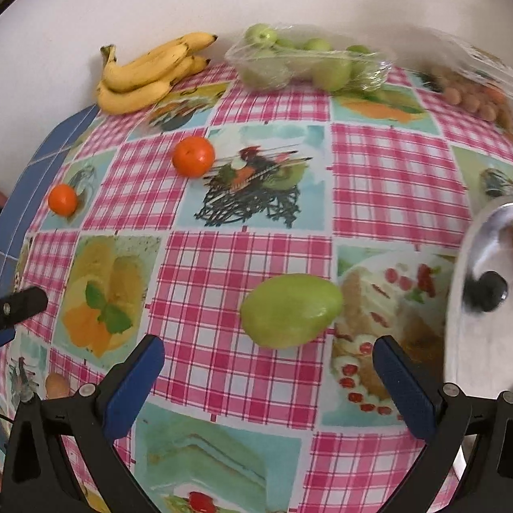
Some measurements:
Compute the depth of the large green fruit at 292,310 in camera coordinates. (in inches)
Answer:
4.7
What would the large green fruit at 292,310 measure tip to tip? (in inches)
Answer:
2.1
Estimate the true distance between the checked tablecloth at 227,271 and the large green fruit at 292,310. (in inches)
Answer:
2.5
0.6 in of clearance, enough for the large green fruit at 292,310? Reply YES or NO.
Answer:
NO
